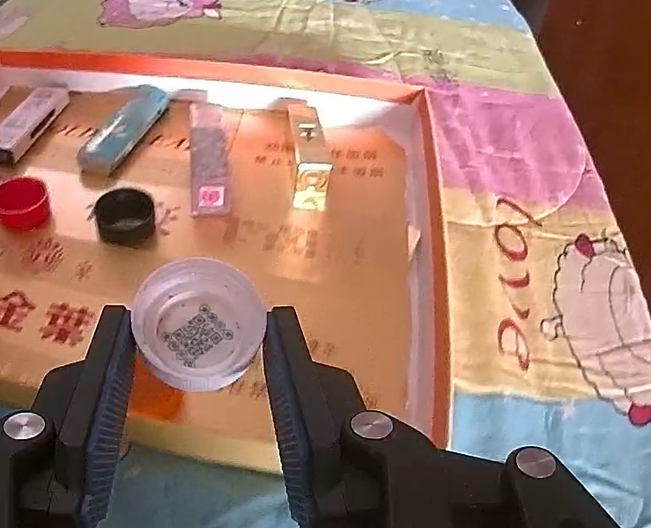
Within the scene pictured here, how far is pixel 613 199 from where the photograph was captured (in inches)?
28.56

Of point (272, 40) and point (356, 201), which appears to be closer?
point (356, 201)

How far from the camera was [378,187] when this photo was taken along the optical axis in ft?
0.972

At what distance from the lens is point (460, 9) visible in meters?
0.503

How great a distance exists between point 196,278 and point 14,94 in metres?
0.298

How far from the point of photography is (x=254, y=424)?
20.5 cm

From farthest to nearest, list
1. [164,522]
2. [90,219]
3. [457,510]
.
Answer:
[90,219], [164,522], [457,510]

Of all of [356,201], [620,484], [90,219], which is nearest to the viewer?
[620,484]

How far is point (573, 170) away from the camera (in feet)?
1.124

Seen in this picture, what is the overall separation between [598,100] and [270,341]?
2.750ft

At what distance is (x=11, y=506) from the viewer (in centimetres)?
6.0

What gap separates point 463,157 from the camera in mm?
333

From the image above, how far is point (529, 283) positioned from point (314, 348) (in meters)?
0.121

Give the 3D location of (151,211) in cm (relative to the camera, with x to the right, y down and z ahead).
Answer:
(-8.2, -2.4, 24.8)

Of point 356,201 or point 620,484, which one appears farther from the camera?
point 356,201

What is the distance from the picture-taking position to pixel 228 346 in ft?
0.405

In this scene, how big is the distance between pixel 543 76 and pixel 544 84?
0.059 ft

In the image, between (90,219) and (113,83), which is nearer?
(90,219)

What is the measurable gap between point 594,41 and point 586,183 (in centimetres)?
59.2

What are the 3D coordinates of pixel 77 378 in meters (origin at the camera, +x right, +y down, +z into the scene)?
(-0.044, 0.022, 0.092)

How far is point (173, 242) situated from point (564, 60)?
894mm

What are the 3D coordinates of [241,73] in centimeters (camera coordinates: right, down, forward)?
(-4.9, -11.7, 31.7)

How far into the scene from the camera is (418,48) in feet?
1.406
